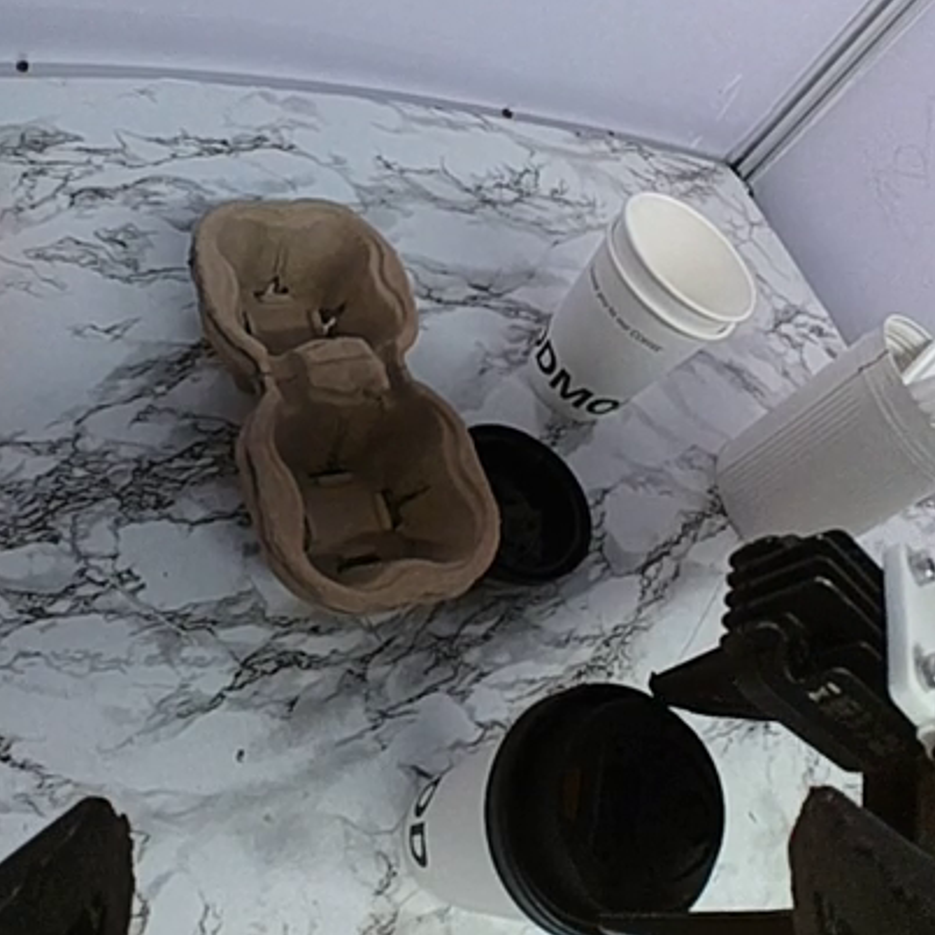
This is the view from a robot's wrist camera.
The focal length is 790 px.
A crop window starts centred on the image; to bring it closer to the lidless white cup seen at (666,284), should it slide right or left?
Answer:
right
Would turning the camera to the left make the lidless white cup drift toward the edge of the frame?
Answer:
yes
